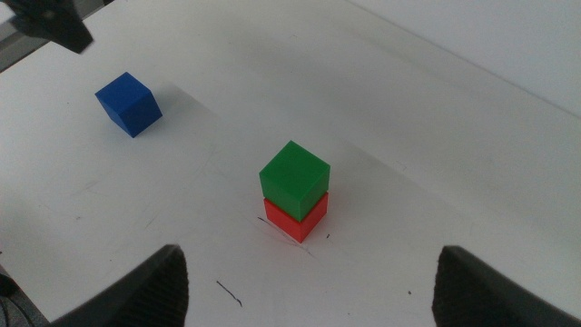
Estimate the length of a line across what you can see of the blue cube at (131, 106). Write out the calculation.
Real size ≈ 7.1 cm
Edges: (112, 81), (147, 127)
Size in the image = √((147 - 112)² + (127 - 81)²) = 58 px
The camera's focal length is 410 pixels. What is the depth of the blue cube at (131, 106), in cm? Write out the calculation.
Distance = focal length × real size / size in the image = 410 × 7.1 / 58 = 50.2 cm
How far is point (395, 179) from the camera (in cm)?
51.1
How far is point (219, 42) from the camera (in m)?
0.62
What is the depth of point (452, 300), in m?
0.11
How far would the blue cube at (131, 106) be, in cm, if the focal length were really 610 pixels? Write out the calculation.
Distance = focal length × real size / size in the image = 610 × 7.1 / 58 = 74.7 cm
